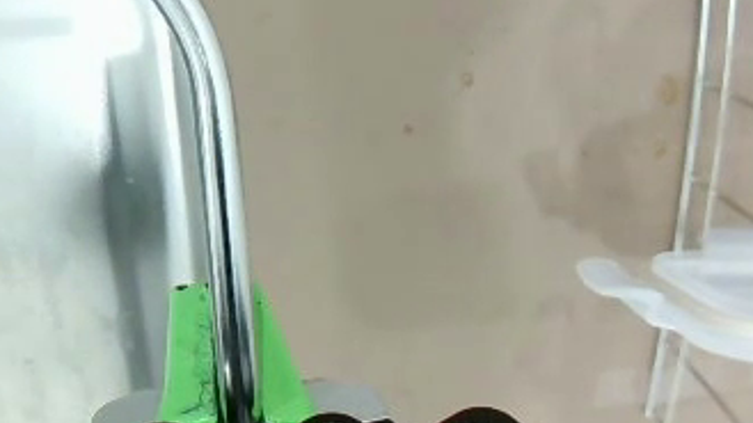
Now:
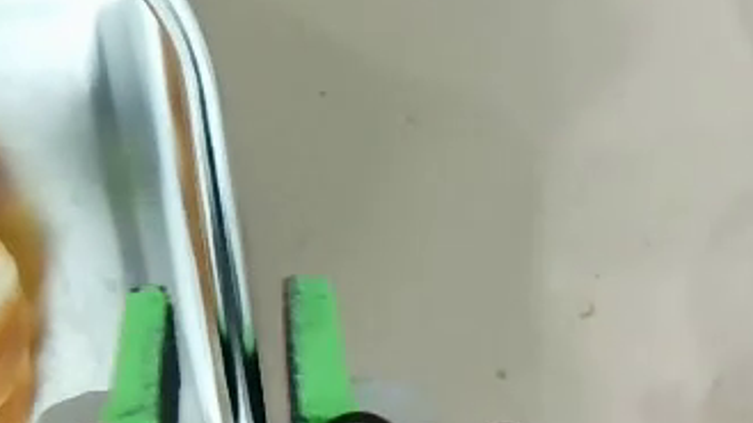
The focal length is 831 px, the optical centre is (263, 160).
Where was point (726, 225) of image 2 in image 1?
[567, 20]
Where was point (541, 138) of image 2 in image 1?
out of view
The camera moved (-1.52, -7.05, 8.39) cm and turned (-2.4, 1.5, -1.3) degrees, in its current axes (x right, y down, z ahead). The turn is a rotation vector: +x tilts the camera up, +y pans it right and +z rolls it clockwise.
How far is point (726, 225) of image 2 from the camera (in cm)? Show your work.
Same point in image 1: (567, 20)
Lens distortion: too large to triangulate
Estimated depth ≈ 17.7 cm
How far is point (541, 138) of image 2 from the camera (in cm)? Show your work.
Same point in image 1: out of view, so can't triangulate
Estimated depth ≈ 16.7 cm
